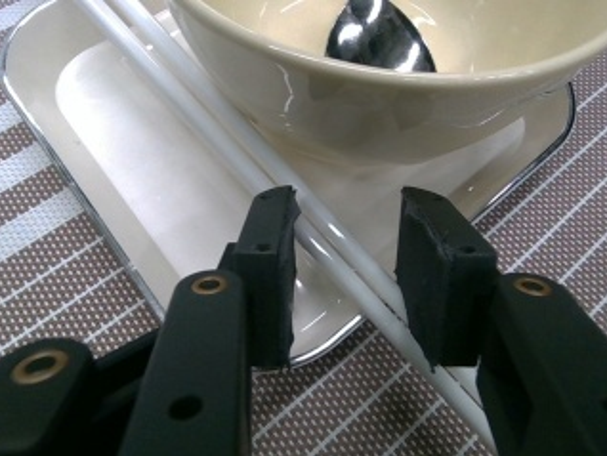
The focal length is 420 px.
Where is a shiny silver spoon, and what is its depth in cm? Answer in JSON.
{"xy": [378, 37], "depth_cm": 12.3}
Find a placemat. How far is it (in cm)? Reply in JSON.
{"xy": [2, 277], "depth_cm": 12.4}
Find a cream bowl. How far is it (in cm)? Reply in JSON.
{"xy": [413, 86], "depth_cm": 7.2}
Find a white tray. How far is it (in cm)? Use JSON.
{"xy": [136, 180], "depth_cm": 13.6}
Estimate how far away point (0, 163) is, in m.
0.139
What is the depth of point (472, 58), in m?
0.142
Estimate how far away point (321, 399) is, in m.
0.115
